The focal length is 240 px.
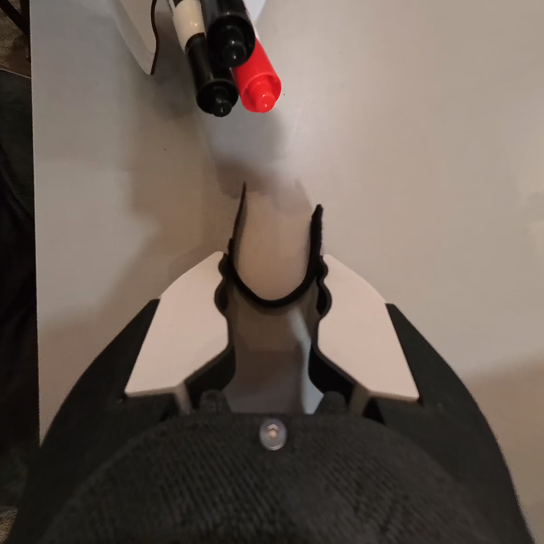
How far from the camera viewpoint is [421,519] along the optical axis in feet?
0.13

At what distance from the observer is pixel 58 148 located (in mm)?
156

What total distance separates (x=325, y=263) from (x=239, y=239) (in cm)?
6.0

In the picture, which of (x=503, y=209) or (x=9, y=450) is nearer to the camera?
(x=503, y=209)

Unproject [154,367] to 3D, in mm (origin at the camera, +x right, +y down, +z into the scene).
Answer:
(-33, 27, 68)

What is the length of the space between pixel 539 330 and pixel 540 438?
0.06 metres

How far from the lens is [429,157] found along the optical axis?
0.16 m

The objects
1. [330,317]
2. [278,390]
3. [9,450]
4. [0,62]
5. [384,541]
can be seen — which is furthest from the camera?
[0,62]

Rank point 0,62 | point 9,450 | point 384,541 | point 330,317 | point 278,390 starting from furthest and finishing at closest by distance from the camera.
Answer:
point 0,62 > point 9,450 > point 278,390 > point 330,317 > point 384,541

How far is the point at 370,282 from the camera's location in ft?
0.49

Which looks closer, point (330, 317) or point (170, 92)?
point (330, 317)

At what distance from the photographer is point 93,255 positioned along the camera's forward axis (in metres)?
0.15

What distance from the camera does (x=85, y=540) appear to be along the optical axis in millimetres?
38

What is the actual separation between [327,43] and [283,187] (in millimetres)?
117

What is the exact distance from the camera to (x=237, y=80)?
0.10m

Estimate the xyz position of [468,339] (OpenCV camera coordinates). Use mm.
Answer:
(122, 42, 147)

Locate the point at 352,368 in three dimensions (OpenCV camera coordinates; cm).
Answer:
(2.3, 2.8, 6.9)

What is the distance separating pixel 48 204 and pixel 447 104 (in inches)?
10.94

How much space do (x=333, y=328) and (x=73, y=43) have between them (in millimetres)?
254

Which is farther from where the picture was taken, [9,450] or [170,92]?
[9,450]

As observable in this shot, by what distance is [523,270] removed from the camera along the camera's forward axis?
154 millimetres

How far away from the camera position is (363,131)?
0.16m

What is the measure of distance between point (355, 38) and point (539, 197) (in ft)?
0.56
